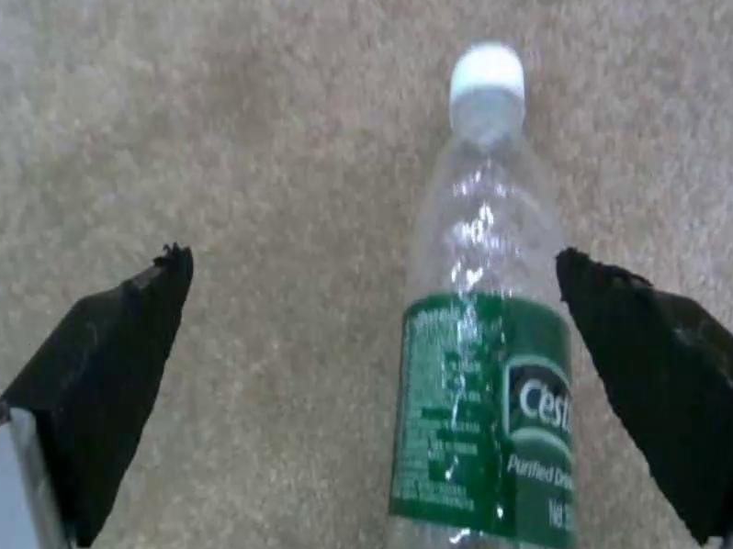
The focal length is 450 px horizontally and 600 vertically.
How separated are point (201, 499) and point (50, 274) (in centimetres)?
11.1

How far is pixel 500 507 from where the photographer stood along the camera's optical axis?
5.02 inches

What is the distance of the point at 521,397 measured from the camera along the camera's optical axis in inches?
5.40

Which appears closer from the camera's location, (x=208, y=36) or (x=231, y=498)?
(x=231, y=498)

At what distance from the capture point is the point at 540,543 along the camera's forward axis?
0.127m

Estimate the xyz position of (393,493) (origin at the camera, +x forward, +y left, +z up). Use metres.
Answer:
(0.143, -0.008, -0.052)

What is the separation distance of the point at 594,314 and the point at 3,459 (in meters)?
0.118

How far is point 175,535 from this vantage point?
6.86 inches

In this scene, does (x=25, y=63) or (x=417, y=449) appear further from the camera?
(x=25, y=63)

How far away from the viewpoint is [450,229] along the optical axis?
0.169m

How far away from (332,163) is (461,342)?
0.336ft

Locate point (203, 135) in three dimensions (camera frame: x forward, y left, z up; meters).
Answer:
(0.220, 0.083, 0.053)

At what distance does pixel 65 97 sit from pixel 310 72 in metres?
0.131

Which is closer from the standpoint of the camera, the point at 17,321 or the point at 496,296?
the point at 496,296

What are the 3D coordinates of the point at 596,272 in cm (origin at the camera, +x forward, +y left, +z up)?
(11.1, -5.5, 0.0)

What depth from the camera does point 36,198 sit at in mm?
212

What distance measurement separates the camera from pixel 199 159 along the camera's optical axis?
8.55 inches

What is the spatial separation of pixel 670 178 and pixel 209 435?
0.225 meters

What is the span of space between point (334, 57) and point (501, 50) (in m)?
0.085

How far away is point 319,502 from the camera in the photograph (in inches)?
7.00

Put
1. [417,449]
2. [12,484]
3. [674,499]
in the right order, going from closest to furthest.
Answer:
[12,484]
[674,499]
[417,449]

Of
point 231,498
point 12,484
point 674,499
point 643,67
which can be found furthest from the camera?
point 643,67

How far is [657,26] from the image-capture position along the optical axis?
0.774ft
